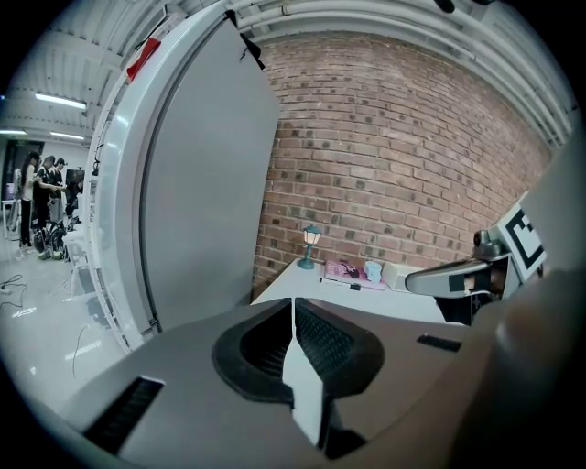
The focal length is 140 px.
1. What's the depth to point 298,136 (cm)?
Around 62.6 centimetres.
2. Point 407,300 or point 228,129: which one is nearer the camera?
That's point 228,129.
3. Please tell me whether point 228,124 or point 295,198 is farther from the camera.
Probably point 295,198.
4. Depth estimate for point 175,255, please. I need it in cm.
The camera is 26.0 centimetres from point 175,255.
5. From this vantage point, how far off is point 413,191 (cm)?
Maybe 51.4 centimetres.
